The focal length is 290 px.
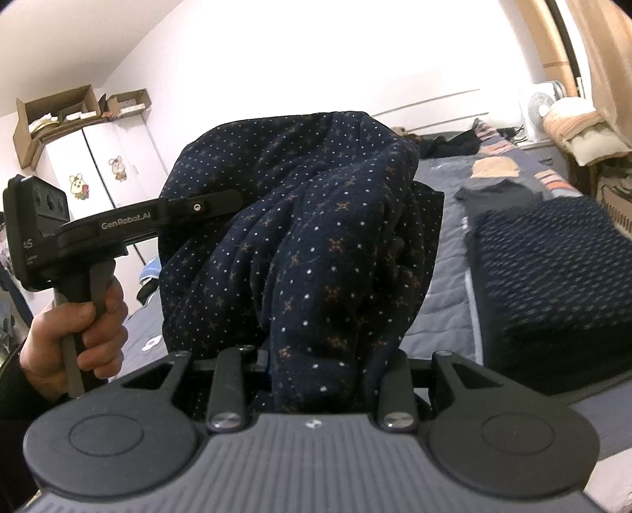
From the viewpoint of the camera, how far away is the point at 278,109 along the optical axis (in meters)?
1.958

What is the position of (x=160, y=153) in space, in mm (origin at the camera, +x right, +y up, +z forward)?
(-1357, 992, 2228)

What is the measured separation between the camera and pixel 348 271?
3.27 inches

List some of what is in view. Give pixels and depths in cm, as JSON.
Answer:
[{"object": "white wardrobe", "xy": [99, 170], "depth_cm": 173.8}]

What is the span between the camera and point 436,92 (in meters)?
1.441

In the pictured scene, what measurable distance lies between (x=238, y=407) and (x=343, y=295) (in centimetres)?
4.1

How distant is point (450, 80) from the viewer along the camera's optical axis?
4.483 feet

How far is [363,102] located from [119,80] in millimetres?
2601

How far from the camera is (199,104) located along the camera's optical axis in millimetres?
2137

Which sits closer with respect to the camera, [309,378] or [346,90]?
[309,378]

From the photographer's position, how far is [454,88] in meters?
1.385

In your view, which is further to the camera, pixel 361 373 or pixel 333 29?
pixel 333 29

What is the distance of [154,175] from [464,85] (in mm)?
2418

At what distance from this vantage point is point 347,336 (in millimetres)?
80

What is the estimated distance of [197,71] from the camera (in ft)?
6.412

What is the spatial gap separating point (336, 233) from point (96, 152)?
250.8cm

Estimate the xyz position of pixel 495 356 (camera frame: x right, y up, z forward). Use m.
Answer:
(0.146, -0.074, 0.195)
